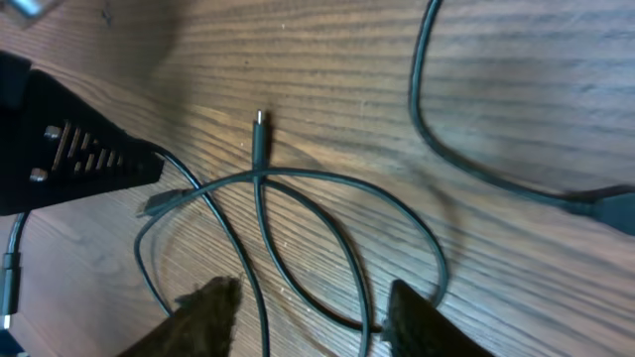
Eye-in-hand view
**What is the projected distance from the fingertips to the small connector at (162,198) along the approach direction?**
about 14.2 cm

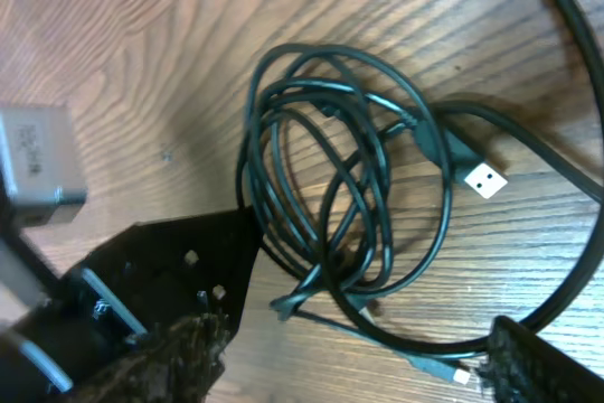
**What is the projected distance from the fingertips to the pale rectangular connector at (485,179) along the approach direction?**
about 6.6 cm

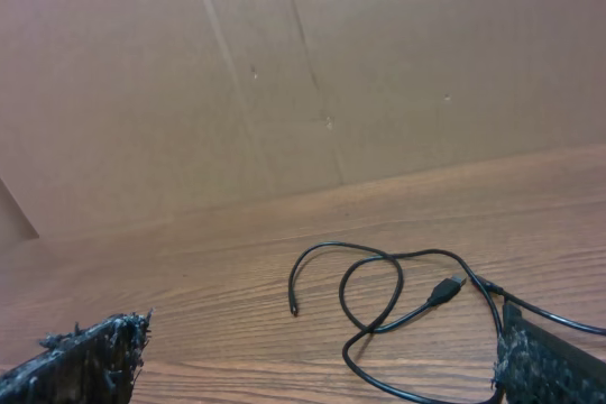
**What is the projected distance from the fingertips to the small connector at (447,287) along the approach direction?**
about 21.1 cm

